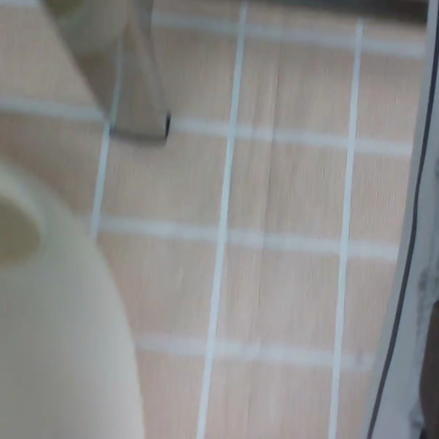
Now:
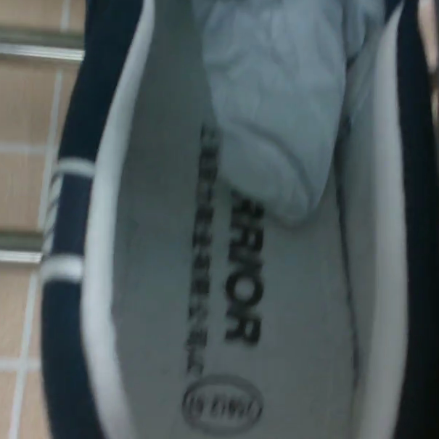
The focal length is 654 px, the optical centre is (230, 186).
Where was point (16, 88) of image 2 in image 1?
out of view
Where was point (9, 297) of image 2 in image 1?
[218, 69]
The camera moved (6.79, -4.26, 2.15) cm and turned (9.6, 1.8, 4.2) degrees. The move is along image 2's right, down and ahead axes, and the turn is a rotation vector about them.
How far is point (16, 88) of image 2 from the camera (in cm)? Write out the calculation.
In image 1: out of view, so can't triangulate
Depth ≈ 27.1 cm
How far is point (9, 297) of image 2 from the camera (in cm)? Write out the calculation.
In image 1: (218, 69)
Lens distortion: small
Without the rotation = (218, 69) rotated by (-9.6, -1.8, -4.2) degrees = (193, 182)
Parallax in x = 193 − 9 = 184 px
Pixels from centre = 193 − 230 = -37 px
Depth = (focal length × move right − pixels from centre × move ahead) ÷ parallax = (654 × 6.79 − (-37) × 2.15) ÷ 184 = (4440.66 − (-79.55)) ÷ 184 = 4520.21 ÷ 184 = 24.6 cm
